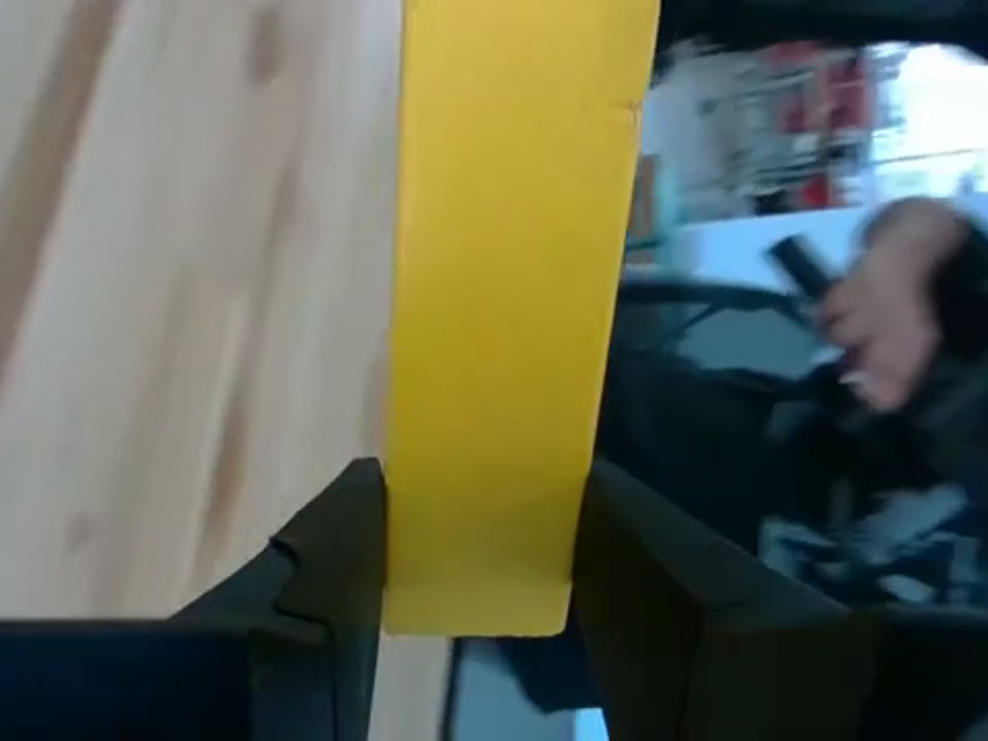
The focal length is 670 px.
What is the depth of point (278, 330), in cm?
29.8
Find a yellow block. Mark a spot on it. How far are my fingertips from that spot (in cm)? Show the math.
Where the fingertips would meet: at (477, 493), depth ~ 11.0 cm
Yellow block: at (523, 68), depth ~ 7.8 cm
Ahead = object depth - fingertip depth = 7.8 - 11.0 = -3.2 cm
Right of the fingertips ~ 0.3 cm
Down from the fingertips ~ -5.5 cm
Straight-line distance = sqrt(ahead**2 + right**2 + down**2) = sqrt((-3.2)**2 + 0.3**2 + (-5.5)**2) = 6.4 cm
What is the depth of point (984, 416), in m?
0.442
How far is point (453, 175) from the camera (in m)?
0.083
